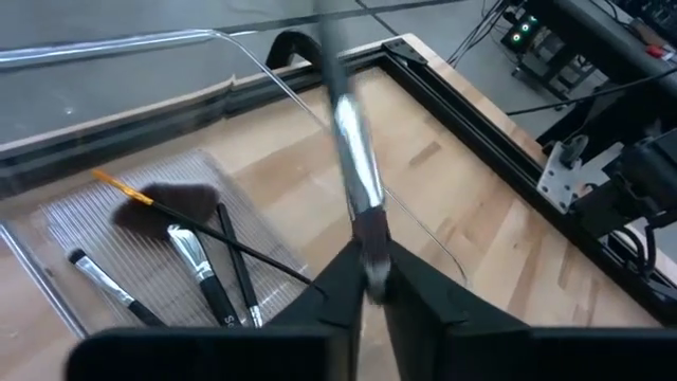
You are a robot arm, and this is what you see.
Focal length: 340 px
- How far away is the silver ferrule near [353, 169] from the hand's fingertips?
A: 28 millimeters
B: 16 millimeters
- A
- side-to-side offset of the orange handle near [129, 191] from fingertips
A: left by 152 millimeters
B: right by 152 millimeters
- A
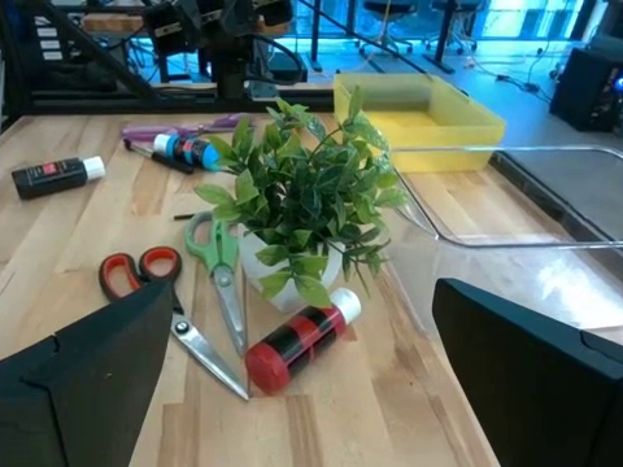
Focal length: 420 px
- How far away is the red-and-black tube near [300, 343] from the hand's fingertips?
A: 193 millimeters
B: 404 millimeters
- A
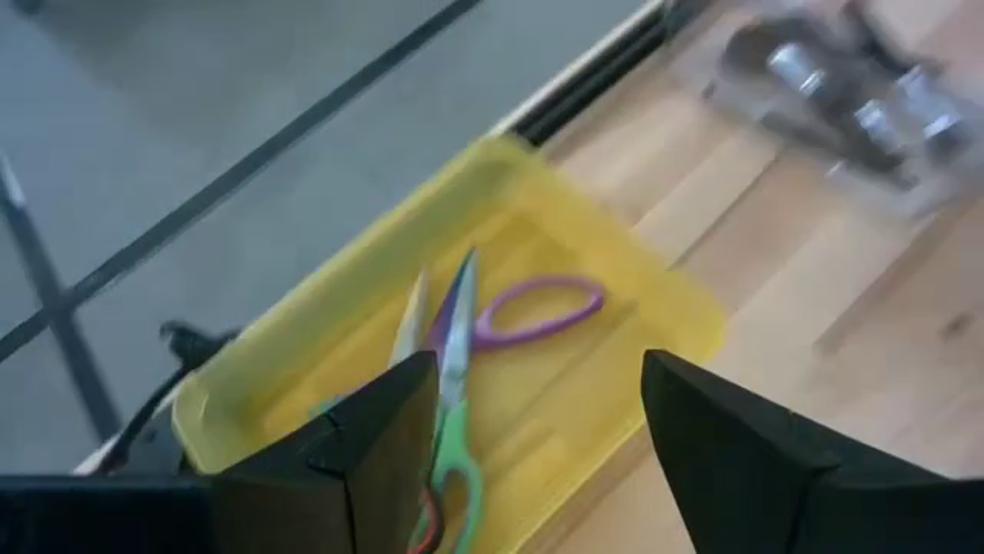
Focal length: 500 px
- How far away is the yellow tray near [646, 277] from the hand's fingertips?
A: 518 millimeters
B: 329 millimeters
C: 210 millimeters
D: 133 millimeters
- C
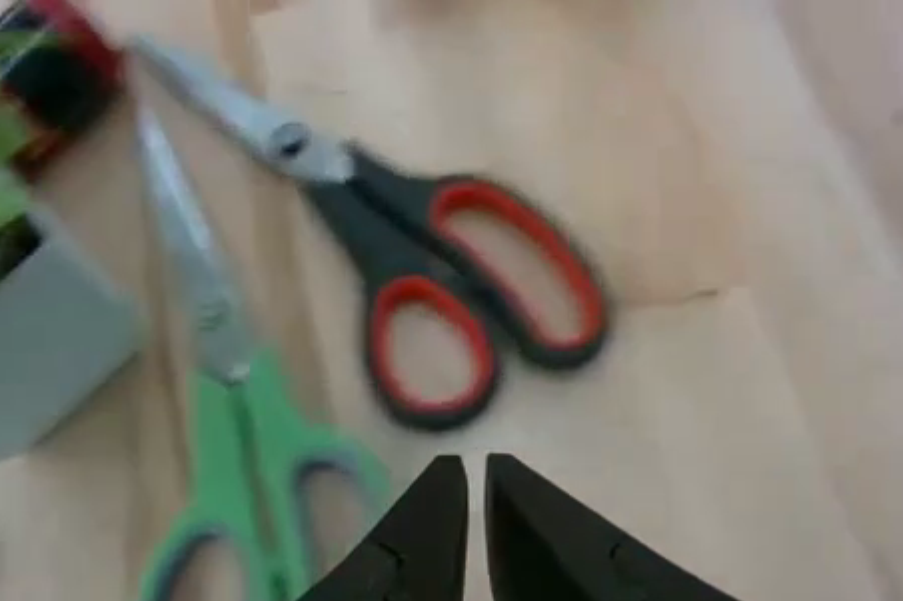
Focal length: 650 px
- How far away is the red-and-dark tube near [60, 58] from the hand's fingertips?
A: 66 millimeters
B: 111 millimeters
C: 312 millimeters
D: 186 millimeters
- D
